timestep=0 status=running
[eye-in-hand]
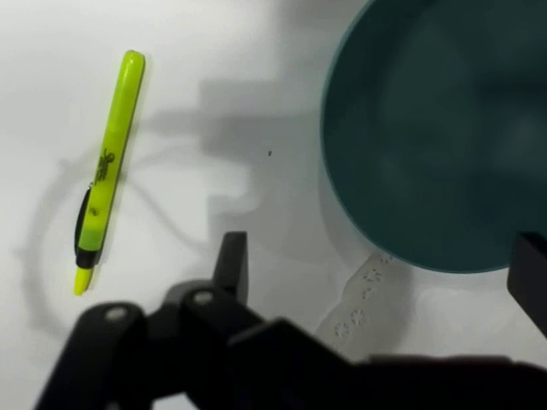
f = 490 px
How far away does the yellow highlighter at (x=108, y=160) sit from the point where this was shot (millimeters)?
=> 304
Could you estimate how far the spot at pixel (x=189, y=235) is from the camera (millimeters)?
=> 336
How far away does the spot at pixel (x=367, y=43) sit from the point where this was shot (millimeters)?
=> 281
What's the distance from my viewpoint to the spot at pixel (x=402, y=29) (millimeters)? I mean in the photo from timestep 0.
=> 291
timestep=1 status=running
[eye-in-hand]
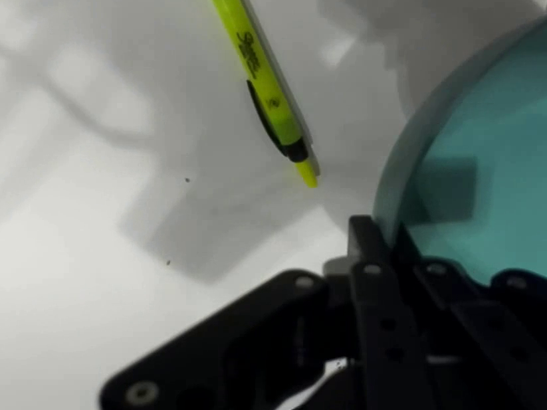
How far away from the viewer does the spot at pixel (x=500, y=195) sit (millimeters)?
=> 204
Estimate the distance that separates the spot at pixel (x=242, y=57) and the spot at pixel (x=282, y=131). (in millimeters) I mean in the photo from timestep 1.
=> 47
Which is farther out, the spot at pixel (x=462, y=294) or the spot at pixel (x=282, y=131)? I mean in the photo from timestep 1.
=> spot at pixel (x=282, y=131)
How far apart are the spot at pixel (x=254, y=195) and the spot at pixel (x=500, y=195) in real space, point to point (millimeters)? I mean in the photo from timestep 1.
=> 150
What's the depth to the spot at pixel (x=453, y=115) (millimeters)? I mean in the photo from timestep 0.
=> 318
